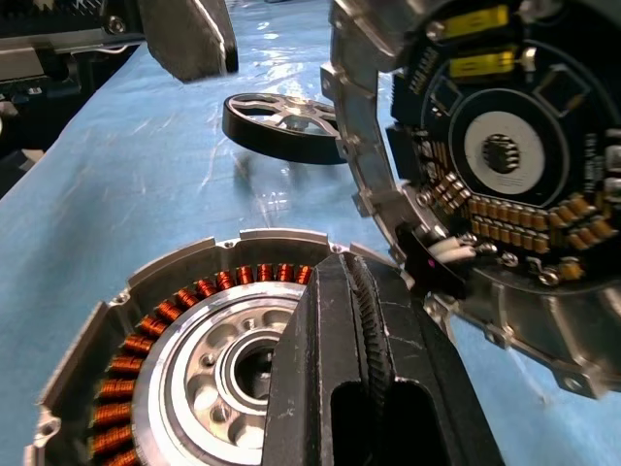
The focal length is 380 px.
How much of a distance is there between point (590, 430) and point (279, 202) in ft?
0.468

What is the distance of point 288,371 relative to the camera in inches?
2.46

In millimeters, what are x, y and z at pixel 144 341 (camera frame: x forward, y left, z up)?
(108, 45, -30)

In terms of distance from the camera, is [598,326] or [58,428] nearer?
[598,326]

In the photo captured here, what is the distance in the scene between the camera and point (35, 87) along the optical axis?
11.5cm

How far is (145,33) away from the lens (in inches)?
4.28

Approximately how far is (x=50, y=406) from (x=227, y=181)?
14.2cm

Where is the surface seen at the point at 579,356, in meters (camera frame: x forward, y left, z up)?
(0.067, -0.049, -0.021)

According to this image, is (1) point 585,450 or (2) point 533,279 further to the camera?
(1) point 585,450

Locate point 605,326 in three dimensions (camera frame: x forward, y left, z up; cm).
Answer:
(6.3, -5.0, -1.5)

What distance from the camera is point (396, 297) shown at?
0.080m

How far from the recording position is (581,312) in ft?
0.215

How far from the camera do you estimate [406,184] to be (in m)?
0.095

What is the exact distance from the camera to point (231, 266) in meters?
0.131

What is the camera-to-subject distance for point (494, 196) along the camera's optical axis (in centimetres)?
7.7

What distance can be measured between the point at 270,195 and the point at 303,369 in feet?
0.462

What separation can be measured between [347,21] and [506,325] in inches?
2.72

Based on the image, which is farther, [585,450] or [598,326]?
[585,450]

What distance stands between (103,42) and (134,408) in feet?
0.345

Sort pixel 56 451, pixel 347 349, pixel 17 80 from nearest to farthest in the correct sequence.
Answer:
pixel 347 349
pixel 56 451
pixel 17 80

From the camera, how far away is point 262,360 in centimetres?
10.5

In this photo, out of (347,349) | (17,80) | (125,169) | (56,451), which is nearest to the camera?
(347,349)
